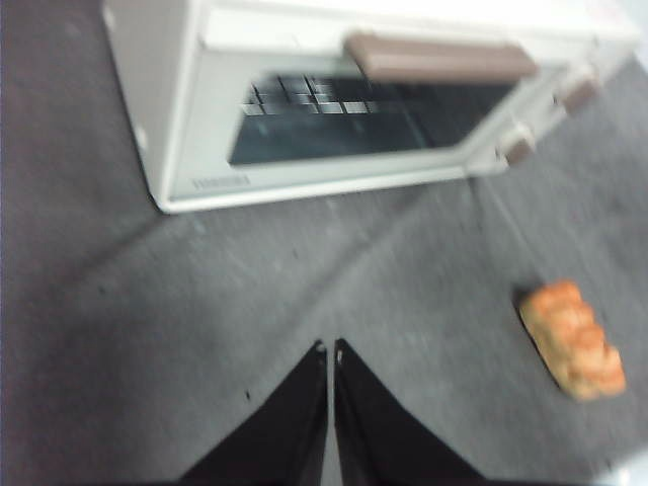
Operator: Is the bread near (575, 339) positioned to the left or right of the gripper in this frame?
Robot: right
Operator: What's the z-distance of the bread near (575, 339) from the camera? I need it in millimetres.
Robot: 403
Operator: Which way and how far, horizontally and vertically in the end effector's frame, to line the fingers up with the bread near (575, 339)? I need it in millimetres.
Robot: right by 212, down by 148
